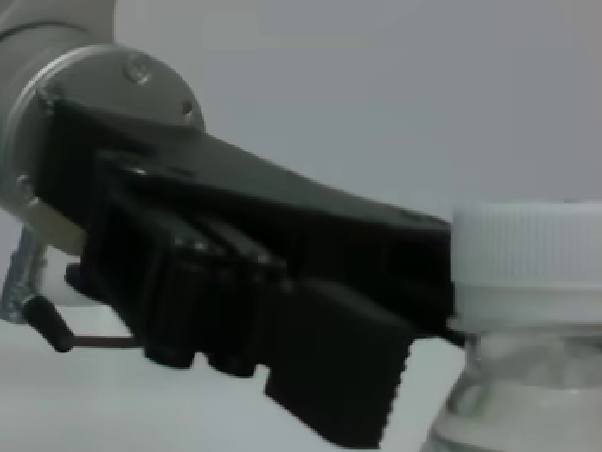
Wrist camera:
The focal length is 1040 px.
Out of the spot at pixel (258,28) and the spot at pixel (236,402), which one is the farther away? The spot at pixel (258,28).
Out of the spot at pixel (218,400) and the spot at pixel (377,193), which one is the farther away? The spot at pixel (377,193).
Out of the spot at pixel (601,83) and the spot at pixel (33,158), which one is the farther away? The spot at pixel (601,83).
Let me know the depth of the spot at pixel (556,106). About 29.5 inches.
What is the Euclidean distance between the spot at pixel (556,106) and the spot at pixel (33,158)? About 21.9 inches.
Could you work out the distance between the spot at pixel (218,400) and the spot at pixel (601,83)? About 14.5 inches.
